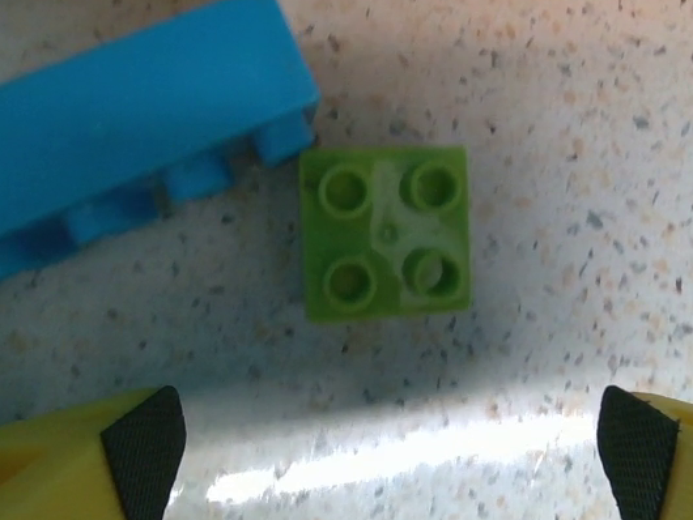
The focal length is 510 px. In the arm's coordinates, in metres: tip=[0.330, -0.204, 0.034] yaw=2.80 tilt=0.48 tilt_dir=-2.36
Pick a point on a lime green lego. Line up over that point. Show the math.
Lime green lego: pixel (386, 211)
Where the gripper would land: (370, 377)
Offset right in the picture ≈ -0.001 m
Offset up in the picture ≈ 0.038 m
Picture right, in the arm's axes = (cos(yaw), sin(yaw)) = (cos(2.80), sin(2.80)) = (-0.942, 0.335)
Picture up, in the arm's axes = (-sin(yaw), cos(yaw)) = (-0.335, -0.942)
Move = offset right * picture right + offset up * picture up = -0.001 * (-0.942, 0.335) + 0.038 * (-0.335, -0.942) = (-0.012, -0.036) m
New position = tip + move = (0.330, -0.204) + (-0.012, -0.036) = (0.318, -0.240) m
Distance to move = sqrt((-0.012)^2 + (-0.036)^2) = 0.038 m
Lined up before the move (within 0.02 m)? 0.038 >= 0.02, so no
